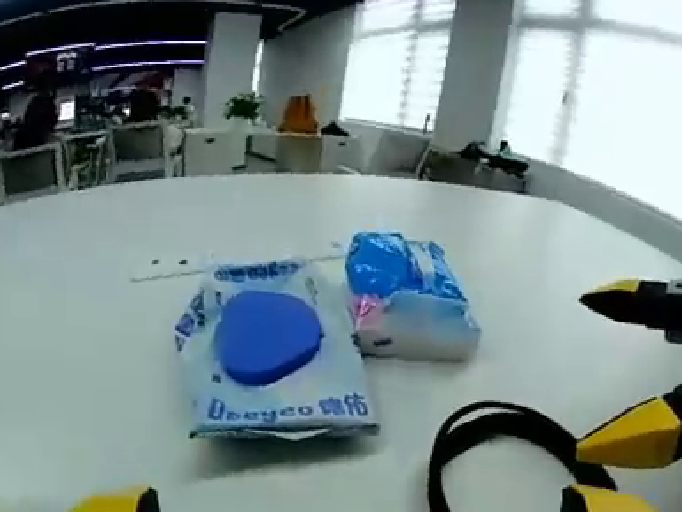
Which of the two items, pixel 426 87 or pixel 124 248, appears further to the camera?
pixel 426 87

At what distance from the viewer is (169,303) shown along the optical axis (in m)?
0.321

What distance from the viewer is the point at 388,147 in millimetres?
2537

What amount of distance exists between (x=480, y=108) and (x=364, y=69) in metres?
1.919

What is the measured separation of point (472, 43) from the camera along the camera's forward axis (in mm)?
2573

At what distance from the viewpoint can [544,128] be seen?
85.74 inches

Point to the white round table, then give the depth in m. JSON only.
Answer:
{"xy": [57, 250], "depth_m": 0.405}

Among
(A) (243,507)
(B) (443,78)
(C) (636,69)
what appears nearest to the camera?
(A) (243,507)

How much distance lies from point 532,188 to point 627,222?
70.8cm

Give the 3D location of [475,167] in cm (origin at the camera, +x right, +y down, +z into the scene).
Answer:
(82.9, -58.0, 221.5)

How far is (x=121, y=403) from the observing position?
201 mm

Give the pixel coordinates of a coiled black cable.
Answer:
(503, 486)

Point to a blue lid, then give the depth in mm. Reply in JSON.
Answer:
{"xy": [273, 348], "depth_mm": 249}

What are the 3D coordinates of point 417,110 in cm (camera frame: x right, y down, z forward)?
(67.7, -137.9, 327.8)

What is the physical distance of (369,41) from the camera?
3870 mm

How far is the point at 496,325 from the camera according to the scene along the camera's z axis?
360 millimetres

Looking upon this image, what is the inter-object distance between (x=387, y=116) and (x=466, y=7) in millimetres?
1424

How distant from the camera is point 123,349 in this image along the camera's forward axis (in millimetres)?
251

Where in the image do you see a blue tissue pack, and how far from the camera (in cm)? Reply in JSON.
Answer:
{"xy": [408, 291], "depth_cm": 28.3}

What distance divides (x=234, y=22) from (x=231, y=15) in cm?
13.1

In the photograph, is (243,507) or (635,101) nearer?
(243,507)
